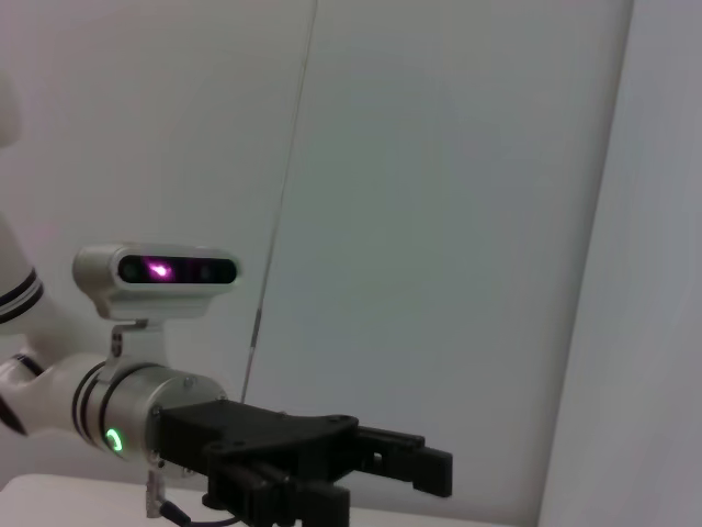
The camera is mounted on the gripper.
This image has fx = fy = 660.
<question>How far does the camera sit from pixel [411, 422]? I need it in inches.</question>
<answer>29.8 inches</answer>
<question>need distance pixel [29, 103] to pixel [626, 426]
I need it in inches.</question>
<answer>26.3 inches</answer>
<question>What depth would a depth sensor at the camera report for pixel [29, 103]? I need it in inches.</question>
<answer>26.1 inches</answer>
